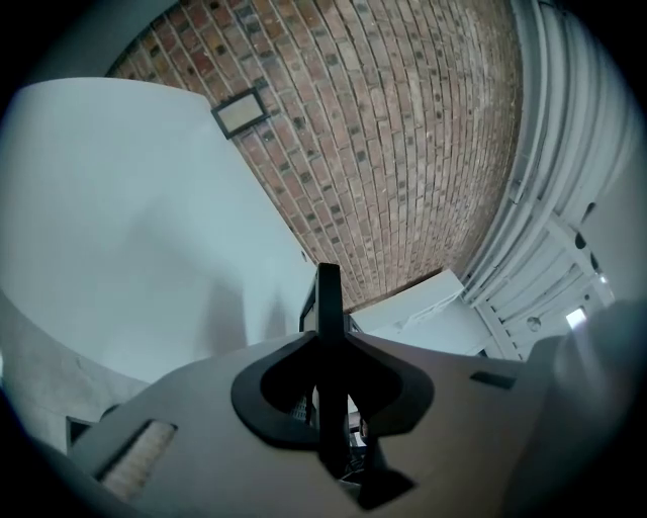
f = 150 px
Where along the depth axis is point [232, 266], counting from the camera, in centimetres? 23
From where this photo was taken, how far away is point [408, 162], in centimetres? 58
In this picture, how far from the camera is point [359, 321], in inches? 55
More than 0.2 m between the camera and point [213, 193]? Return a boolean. true
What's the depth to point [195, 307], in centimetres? 14
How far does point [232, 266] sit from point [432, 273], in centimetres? 186
